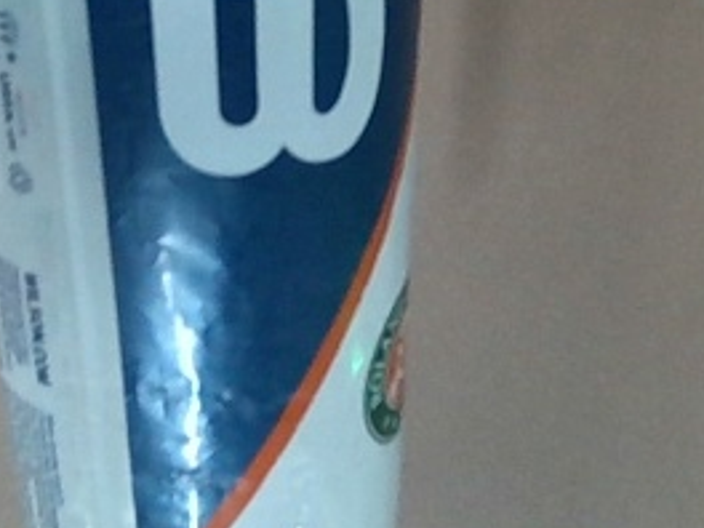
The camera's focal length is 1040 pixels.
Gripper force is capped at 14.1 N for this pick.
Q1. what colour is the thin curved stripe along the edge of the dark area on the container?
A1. Orange

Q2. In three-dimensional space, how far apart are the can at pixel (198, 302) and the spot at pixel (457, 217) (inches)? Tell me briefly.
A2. Roughly 3.7 inches in a straight line.

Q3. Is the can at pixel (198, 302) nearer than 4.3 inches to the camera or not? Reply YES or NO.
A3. NO

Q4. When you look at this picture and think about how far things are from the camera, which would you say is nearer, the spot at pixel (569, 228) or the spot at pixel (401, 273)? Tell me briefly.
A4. It's the spot at pixel (401, 273).

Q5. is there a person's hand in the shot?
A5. No, no hand visible

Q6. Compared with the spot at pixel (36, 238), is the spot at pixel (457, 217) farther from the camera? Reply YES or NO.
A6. YES

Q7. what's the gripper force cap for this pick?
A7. The gripper force is capped at 14.1 N.

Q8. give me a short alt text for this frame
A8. Close-up of a shiny blue and white container with a curved stripe and large pale lettering, against a plain brownish background.

